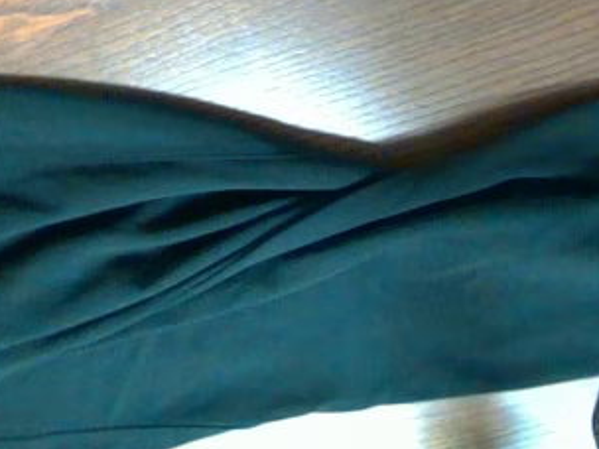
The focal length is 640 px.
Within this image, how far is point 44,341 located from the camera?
0.362m

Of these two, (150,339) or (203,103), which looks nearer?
(203,103)

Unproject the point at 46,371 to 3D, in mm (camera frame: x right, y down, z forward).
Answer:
(-152, 87, 385)

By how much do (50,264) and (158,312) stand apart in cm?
6.2

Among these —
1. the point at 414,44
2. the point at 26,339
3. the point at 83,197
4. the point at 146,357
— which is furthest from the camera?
the point at 146,357

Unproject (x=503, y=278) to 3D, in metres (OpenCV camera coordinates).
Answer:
(0.105, 0.027, 0.336)

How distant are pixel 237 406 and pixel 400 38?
0.231 meters

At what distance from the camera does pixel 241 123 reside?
0.312 m

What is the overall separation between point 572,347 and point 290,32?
0.225 meters

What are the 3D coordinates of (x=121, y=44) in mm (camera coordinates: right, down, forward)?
(-85, -86, 297)

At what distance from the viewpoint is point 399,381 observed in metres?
0.370

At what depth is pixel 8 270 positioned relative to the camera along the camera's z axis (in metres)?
0.340

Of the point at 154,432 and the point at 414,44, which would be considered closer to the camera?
the point at 414,44

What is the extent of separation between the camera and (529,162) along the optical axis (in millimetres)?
298

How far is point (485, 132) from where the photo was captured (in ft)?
1.007

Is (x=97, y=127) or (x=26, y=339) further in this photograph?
(x=26, y=339)

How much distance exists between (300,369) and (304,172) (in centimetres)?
12.5

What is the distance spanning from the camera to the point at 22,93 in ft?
1.008

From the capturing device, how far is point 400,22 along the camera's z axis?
0.286 m

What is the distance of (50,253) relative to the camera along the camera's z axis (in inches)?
13.14

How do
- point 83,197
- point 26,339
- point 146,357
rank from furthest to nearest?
point 146,357, point 26,339, point 83,197

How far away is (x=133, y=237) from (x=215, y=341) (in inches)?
3.23

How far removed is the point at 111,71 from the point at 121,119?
0.023 meters
